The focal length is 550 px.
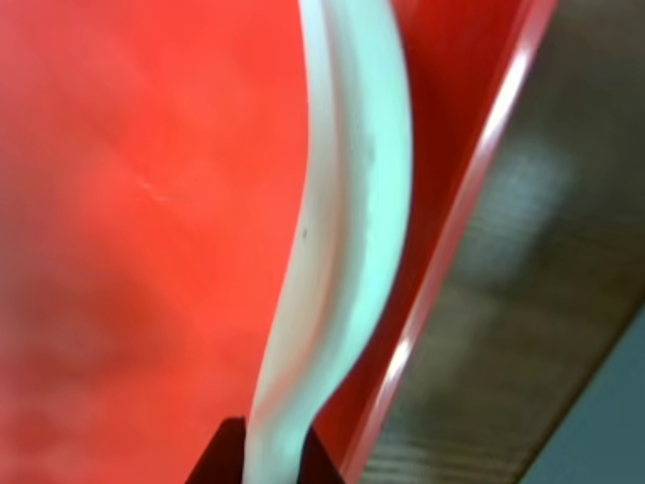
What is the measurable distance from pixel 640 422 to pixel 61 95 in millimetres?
148

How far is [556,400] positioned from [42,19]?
146mm

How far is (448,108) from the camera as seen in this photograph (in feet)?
0.33

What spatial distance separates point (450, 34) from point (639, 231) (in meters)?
0.07

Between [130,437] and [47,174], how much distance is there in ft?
0.21

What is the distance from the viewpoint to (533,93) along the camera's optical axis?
0.11 m

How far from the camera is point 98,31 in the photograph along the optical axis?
0.09m

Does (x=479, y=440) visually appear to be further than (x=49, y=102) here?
Yes

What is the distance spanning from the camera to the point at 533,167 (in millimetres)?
116

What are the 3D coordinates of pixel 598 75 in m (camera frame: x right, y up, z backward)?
(0.052, 0.032, -0.110)

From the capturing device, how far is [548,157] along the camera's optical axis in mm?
116

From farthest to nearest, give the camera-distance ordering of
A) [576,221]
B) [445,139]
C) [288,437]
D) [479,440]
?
[479,440] > [576,221] > [445,139] > [288,437]

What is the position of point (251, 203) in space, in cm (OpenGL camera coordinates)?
(-1.4, 0.7, -10.4)

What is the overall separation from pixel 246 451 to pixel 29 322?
0.06m

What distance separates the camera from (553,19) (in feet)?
0.34

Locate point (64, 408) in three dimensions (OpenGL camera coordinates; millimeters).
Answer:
(-58, -37, -116)

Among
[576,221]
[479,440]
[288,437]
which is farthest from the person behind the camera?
[479,440]

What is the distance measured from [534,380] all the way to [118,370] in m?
0.10

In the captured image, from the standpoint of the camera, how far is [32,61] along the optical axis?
0.09m

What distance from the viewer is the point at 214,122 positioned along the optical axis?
96 mm

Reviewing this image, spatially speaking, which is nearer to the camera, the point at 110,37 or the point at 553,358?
the point at 110,37

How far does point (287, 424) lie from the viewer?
0.278ft
